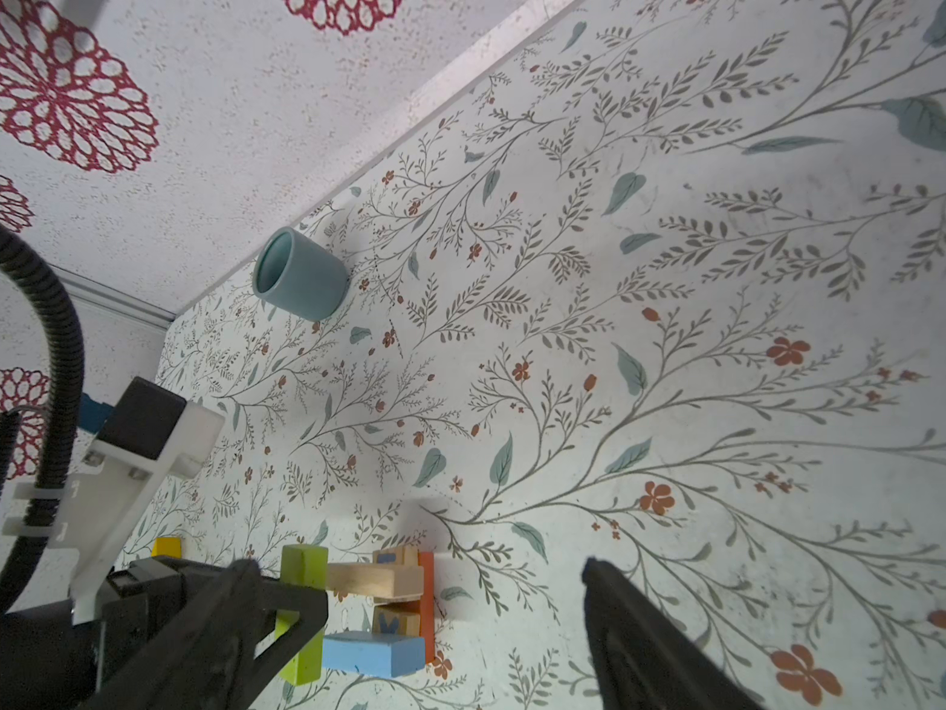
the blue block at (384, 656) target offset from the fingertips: 2 cm to the left; 14 cm down; 6 cm forward
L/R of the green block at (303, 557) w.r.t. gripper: Left
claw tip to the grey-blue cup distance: 35 cm
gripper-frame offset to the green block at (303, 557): 7 cm to the left; 11 cm down; 10 cm forward
